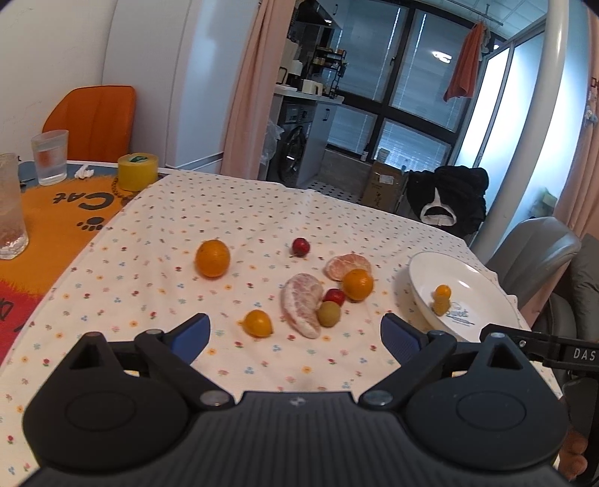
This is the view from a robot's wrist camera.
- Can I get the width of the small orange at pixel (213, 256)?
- 3.9 centimetres
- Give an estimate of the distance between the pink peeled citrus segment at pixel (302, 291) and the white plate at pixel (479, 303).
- 30.1 centimetres
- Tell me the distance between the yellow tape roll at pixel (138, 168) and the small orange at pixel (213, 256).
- 26.7 centimetres
